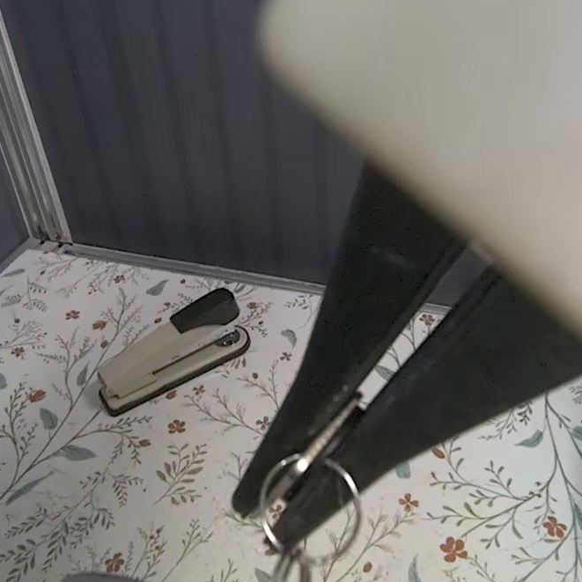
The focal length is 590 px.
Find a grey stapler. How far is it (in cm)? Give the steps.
Position in the image: (193, 343)
Edge pixels: (99, 385), (236, 318)
Span in pixels = sqrt((236 - 99)^2 + (385 - 318)^2) = 153 px
Physical span ≈ 14.2 cm
Depth = focal length * physical span / span in pixels = 590 * 14.2 / 153 = 54.8 cm
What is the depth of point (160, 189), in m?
0.748
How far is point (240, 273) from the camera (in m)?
0.716
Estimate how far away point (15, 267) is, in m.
0.750
